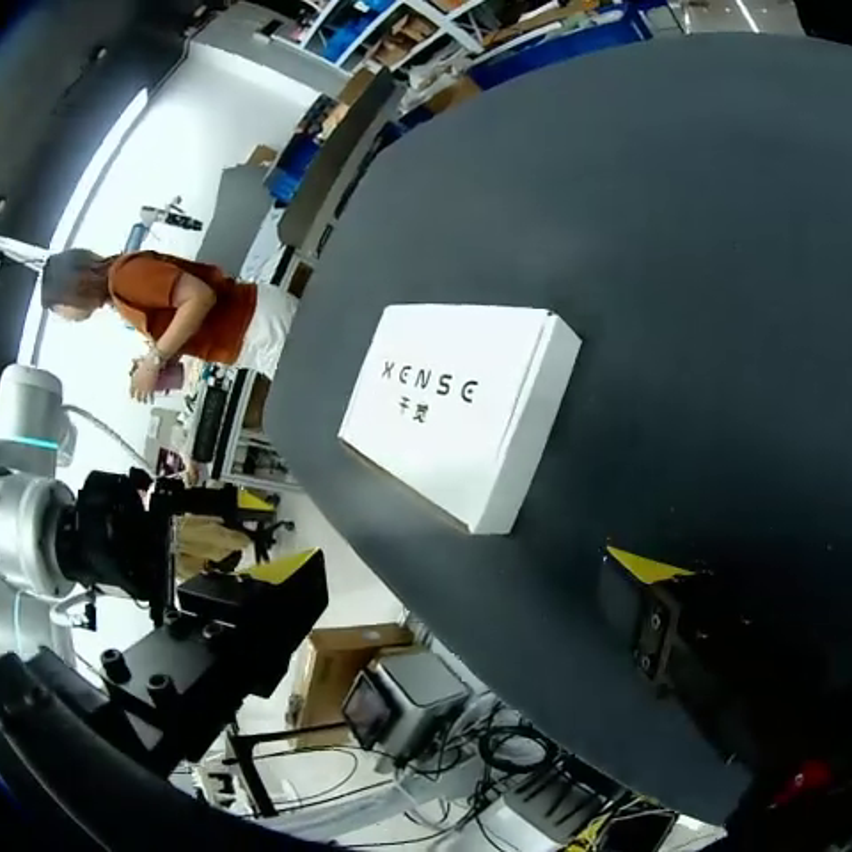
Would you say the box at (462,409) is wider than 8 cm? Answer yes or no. Yes
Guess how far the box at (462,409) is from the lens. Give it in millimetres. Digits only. 241
